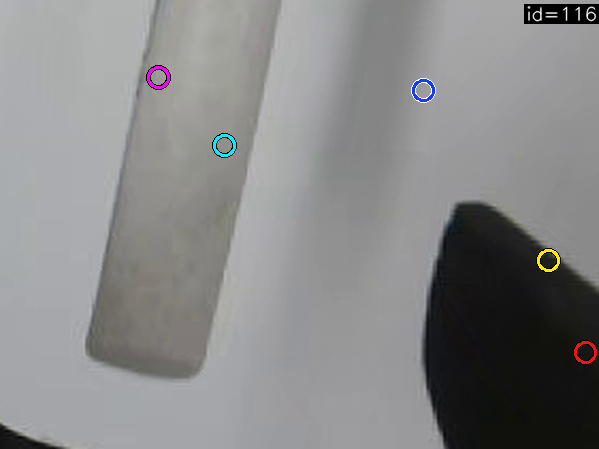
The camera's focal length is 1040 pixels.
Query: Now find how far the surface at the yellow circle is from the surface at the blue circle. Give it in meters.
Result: 0.189 m
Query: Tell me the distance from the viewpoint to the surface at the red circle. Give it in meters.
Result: 0.092 m
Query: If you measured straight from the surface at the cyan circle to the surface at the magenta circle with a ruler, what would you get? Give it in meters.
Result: 0.014 m
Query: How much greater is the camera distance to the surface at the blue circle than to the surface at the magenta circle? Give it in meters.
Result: 0.146 m
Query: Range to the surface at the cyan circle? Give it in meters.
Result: 0.150 m
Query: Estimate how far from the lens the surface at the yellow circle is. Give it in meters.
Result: 0.108 m
